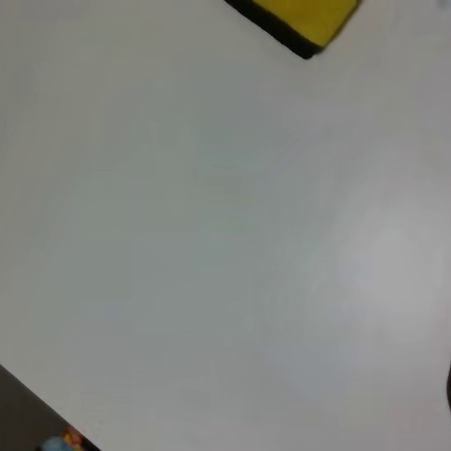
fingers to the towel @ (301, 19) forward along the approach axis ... 253 millimetres
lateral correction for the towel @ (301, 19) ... Right
